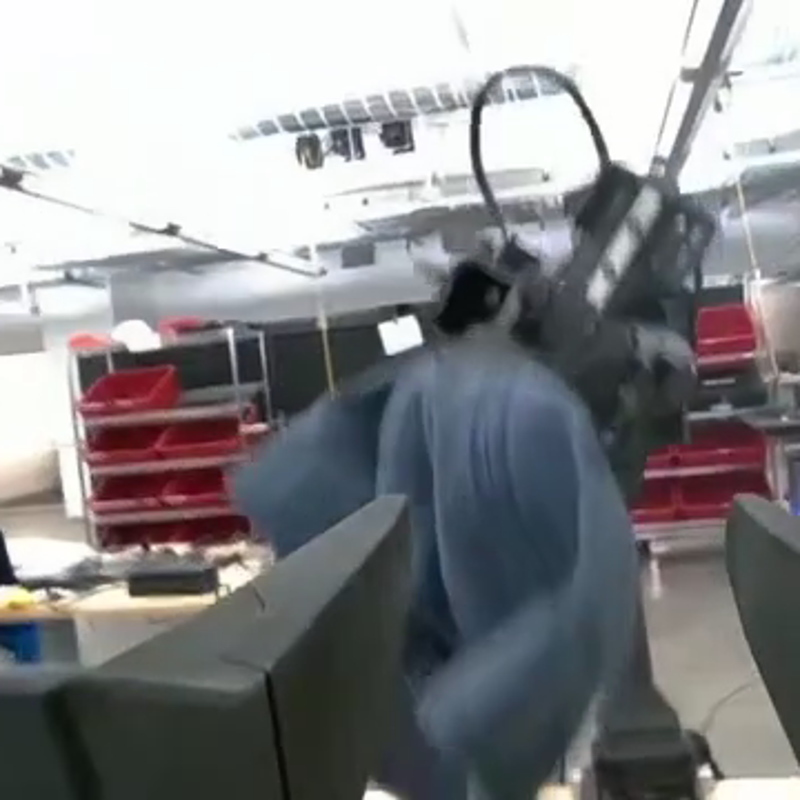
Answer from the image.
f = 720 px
> Compute the lateral displacement of the blue fabric near (465, 434) from the center of the fingertips. Use m. Round it.
Best guess: 0.02 m to the left.
> How far off is the blue fabric near (465, 434) from whoever took this picture? Use m. Round it.
Looks like 0.20 m.
